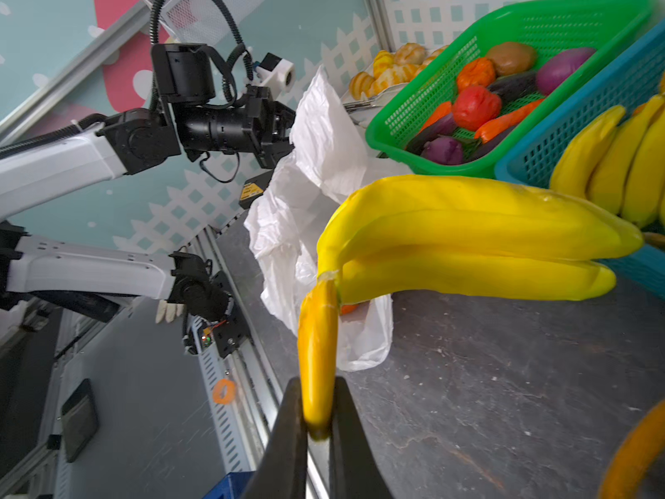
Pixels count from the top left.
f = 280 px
Query: From the camera, how far is pixel (358, 396) (inches)? Number only.
Result: 15.7
Query: Between pixel (502, 131) and pixel (279, 453), how far is it (inches)? Number only.
Result: 20.8
Query: Which object has the greater depth, pixel (535, 339) or pixel (404, 326)?
Result: pixel (404, 326)
Query: Pixel (375, 431) or pixel (502, 131), farther from camera?
Result: pixel (502, 131)
